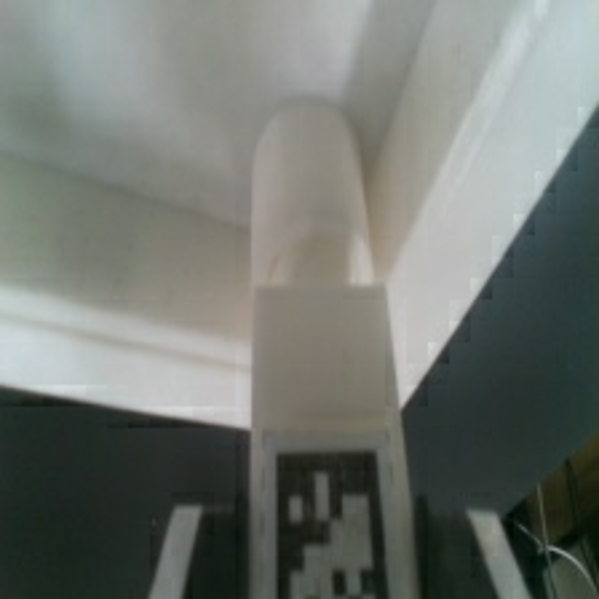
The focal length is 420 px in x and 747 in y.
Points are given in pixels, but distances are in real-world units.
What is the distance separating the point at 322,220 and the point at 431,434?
0.496 ft

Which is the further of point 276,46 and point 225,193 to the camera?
point 225,193

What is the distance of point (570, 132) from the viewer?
9.5cm

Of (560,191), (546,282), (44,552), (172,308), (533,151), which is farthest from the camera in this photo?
(44,552)

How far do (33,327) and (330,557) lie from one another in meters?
0.09

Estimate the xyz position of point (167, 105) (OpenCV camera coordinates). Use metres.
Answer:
(-0.037, -0.029, 0.116)

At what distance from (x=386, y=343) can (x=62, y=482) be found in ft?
0.71

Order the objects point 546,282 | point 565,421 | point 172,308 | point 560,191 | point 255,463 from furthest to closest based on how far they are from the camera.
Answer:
1. point 565,421
2. point 546,282
3. point 560,191
4. point 172,308
5. point 255,463

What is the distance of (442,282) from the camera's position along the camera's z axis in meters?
0.12

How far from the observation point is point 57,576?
11.99 inches

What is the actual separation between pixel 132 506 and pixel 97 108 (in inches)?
6.90

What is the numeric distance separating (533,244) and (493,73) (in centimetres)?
8.7

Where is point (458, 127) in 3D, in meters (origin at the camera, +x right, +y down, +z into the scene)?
(0.034, -0.021, 0.092)

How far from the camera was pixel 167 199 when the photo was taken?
0.434ft

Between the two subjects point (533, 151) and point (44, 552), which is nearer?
point (533, 151)

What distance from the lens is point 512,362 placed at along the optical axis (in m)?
0.20

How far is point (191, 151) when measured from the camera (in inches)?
4.88

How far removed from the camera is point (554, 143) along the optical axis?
0.315ft

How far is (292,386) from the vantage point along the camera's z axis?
0.247 ft

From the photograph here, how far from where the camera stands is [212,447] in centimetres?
22.1

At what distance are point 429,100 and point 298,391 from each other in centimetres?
5.6

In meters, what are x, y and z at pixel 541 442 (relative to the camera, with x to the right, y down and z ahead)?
(0.136, 0.048, 0.243)

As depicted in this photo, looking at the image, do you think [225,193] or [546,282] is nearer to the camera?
[225,193]
